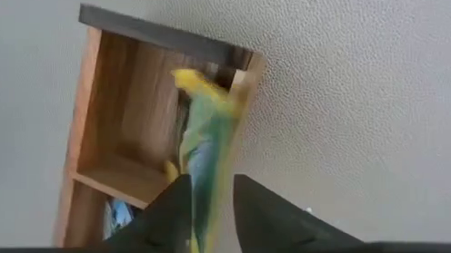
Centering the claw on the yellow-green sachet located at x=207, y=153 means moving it 0.001 m left and 0.003 m up.
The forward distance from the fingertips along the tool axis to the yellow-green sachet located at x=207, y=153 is 0.023 m.
